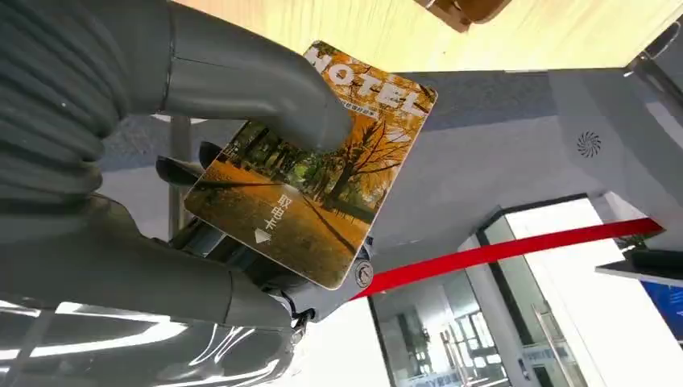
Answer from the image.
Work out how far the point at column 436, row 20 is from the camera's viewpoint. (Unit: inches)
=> 12.1 inches
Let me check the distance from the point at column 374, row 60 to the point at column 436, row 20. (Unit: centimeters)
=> 6.4 centimeters
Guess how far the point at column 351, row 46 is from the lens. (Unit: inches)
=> 12.2 inches
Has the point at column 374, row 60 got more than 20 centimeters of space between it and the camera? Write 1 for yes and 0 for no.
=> 1
